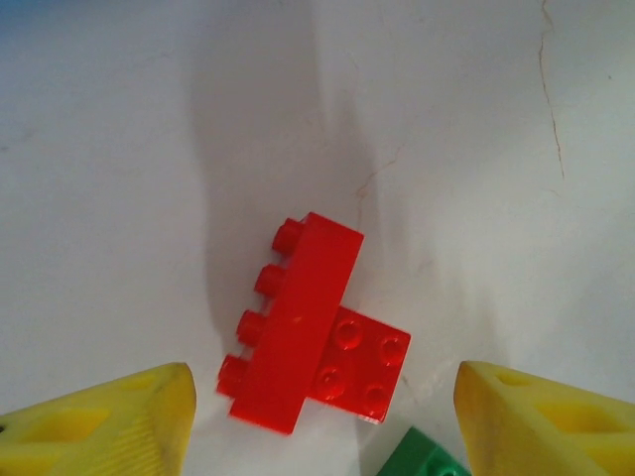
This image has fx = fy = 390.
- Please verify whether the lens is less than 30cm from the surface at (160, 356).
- yes
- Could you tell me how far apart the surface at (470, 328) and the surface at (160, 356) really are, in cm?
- approx. 12.1cm
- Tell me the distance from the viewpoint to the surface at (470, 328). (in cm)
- approx. 16.1cm
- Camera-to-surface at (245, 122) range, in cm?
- approx. 15.0cm
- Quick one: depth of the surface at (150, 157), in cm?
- approx. 14.0cm
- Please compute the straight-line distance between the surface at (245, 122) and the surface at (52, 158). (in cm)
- approx. 6.8cm
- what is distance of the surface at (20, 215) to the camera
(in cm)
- approx. 12.8cm
